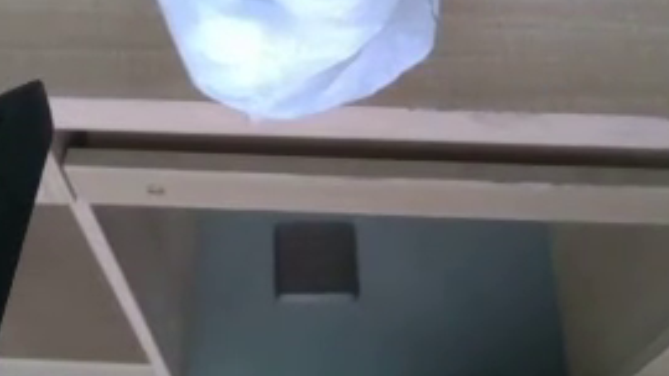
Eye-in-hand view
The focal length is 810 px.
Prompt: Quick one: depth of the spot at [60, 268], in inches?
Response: roughly 39.4 inches

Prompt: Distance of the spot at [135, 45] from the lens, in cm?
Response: roughly 42.7 centimetres

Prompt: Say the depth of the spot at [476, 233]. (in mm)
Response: roughly 1195 millimetres

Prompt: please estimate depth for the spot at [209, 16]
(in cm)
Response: roughly 34.0 centimetres

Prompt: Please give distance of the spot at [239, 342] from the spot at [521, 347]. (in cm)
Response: roughly 37.1 centimetres

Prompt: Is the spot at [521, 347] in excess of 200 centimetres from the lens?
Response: no

